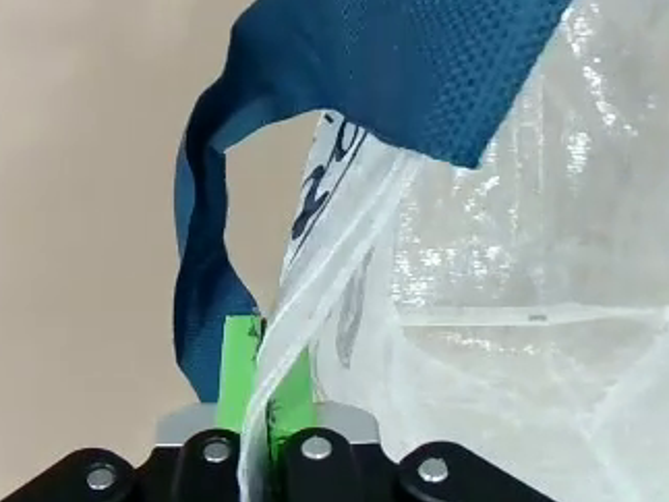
closest between the surface at (x=38, y=444) and the surface at (x=241, y=471) = The surface at (x=241, y=471)
the surface at (x=56, y=5) camera range = 347 mm
distance from camera to the surface at (x=210, y=75) = 365 mm
